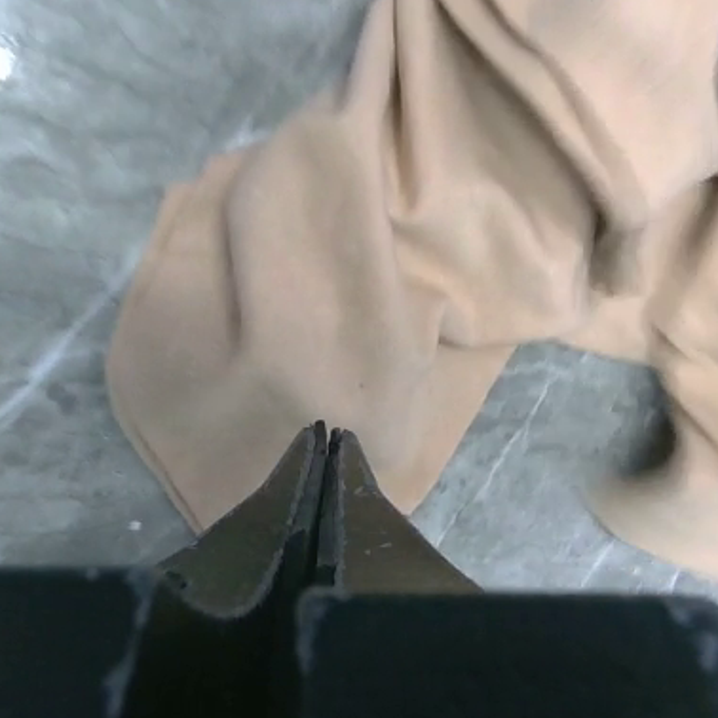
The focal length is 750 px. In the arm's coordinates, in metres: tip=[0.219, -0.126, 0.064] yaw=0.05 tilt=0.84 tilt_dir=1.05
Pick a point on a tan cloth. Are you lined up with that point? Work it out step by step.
Tan cloth: pixel (580, 143)
Going straight down, the gripper lands at: (236, 389)
Gap right in the image ≈ 0.071 m
Gap up in the image ≈ 0.062 m
Image right, in the arm's axes = (cos(yaw), sin(yaw)) = (cos(0.05), sin(0.05)) = (0.999, 0.050)
Image up, in the arm's axes = (-sin(yaw), cos(yaw)) = (-0.050, 0.999)
Move = gap right × image right + gap up × image up = 0.071 × (0.999, 0.050) + 0.062 × (-0.050, 0.999) = (0.068, 0.065) m
Goal = tip + move = (0.219, -0.126) + (0.068, 0.065) = (0.287, -0.061) m
Distance to move = √(0.068² + 0.065²) = 0.094 m
Lined up (within 0.02 m)? 0.094 ≥ 0.02, so no
